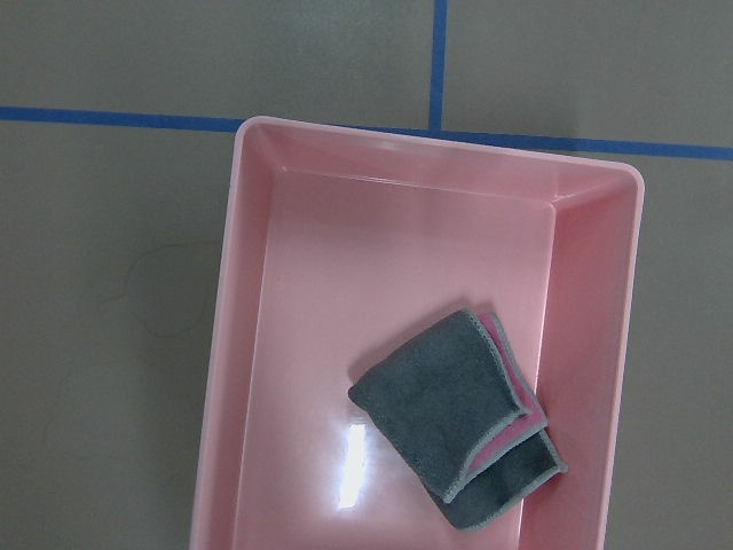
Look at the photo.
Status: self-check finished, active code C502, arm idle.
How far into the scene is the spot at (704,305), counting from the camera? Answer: ~429 millimetres.
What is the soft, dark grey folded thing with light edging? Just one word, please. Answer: Cloth
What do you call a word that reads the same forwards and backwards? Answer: A palindrome
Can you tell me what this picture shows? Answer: A folded grey and pink cloth lies inside a pink plastic bin on a grey surface marked with blue lines.
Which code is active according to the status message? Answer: The active code is C502.
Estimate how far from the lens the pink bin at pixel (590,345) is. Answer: ~356 millimetres.
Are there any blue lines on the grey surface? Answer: Yes, there are.
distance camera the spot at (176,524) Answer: ~407 millimetres.
